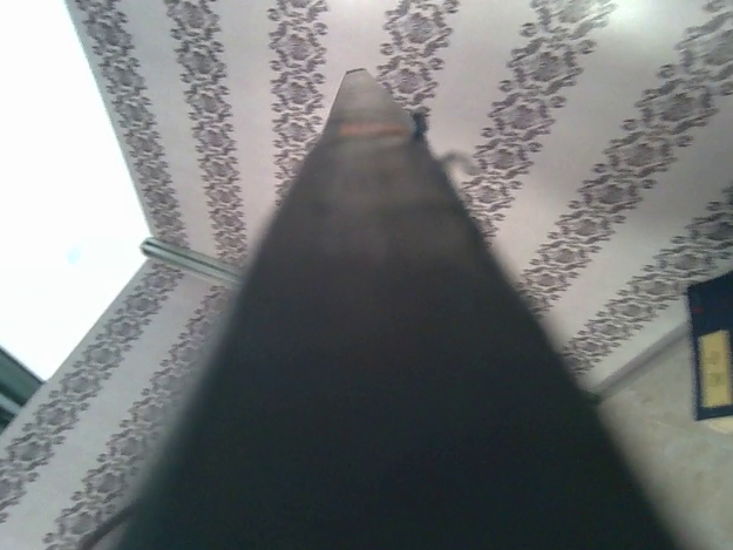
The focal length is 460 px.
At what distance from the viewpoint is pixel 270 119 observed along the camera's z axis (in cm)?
63.5

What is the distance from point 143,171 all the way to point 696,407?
0.90 meters

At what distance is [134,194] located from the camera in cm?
88.2

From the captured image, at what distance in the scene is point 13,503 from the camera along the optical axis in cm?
68.7

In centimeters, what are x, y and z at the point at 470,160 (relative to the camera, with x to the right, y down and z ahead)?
(13.1, -14.4, 58.0)

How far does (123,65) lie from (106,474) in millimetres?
621

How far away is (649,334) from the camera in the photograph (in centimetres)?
70.0

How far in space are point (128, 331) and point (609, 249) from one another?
829 mm

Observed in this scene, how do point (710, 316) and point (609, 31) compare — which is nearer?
point (609, 31)

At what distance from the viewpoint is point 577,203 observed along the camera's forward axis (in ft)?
1.88

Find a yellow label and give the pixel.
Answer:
(715,347)

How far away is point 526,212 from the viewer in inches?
24.14

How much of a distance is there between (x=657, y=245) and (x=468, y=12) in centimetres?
37.1

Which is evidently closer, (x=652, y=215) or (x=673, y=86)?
(x=673, y=86)

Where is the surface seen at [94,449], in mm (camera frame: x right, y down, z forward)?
(-443, 285, 742)

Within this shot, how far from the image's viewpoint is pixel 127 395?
0.80m

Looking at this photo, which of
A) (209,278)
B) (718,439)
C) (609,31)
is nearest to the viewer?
(609,31)

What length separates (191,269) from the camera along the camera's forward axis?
94.8cm
